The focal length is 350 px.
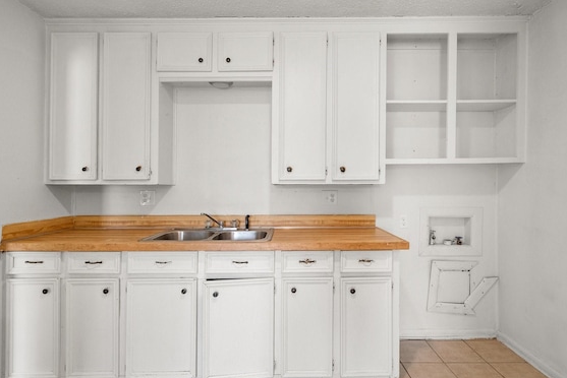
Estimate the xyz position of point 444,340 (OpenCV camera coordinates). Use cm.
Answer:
(132, 124, 284)

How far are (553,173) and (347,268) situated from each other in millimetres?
1527

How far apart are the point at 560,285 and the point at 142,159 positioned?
117 inches

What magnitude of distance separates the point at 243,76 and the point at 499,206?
2316mm

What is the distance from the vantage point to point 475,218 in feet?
9.48

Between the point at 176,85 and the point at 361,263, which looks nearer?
the point at 361,263

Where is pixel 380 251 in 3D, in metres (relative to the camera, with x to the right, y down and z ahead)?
(0.61, 0.39, 2.18)

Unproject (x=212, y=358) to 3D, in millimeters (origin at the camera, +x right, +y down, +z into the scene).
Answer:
(-421, 1004, 2080)

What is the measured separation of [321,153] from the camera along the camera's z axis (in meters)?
2.55

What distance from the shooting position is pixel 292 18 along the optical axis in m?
2.57

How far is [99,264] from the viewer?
7.22 ft

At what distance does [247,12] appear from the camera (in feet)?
8.24

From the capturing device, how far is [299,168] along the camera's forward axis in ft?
8.41

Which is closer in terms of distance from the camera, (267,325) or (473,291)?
(267,325)

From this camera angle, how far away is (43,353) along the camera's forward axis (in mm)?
2187

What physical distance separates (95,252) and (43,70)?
1.43 meters

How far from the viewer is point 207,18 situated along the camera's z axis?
2.58m

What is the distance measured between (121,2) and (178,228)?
165 centimetres

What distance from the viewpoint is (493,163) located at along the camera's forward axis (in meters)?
2.63

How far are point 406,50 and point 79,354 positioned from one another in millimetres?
3204

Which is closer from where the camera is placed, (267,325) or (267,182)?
(267,325)
